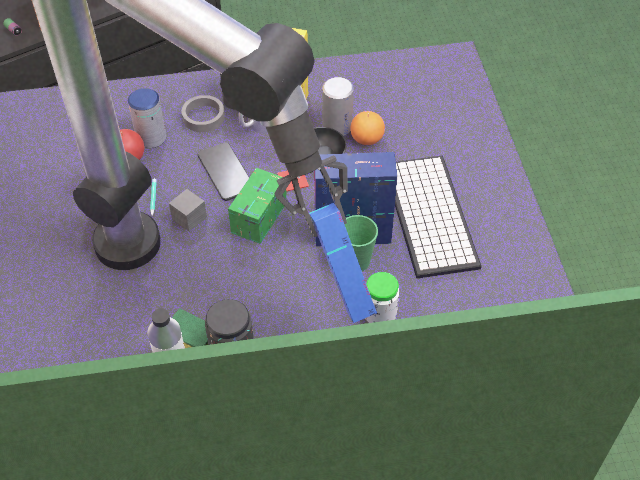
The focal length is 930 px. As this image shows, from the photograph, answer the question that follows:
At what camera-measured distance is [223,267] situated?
182.6 cm

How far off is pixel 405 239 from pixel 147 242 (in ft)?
1.678

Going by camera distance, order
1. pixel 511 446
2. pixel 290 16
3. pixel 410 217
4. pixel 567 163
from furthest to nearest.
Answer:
1. pixel 290 16
2. pixel 567 163
3. pixel 410 217
4. pixel 511 446

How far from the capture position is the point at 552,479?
1802mm

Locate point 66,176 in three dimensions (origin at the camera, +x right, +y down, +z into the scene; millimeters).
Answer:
(-540, -135, 1976)

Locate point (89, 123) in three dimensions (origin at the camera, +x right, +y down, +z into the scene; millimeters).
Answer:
(-383, -194, 1541)

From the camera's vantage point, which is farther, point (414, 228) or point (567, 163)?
point (567, 163)

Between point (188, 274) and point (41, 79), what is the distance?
3.432 feet

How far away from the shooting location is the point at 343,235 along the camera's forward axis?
1475 millimetres

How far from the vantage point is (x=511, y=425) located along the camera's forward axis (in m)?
1.579

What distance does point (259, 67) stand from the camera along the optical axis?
1311 mm

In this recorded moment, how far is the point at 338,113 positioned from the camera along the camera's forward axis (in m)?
1.984

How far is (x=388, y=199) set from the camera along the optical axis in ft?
5.750

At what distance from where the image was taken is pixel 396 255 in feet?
6.048

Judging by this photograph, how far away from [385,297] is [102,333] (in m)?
0.533

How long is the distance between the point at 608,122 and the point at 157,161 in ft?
6.285

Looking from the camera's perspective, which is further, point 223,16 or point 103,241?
point 103,241
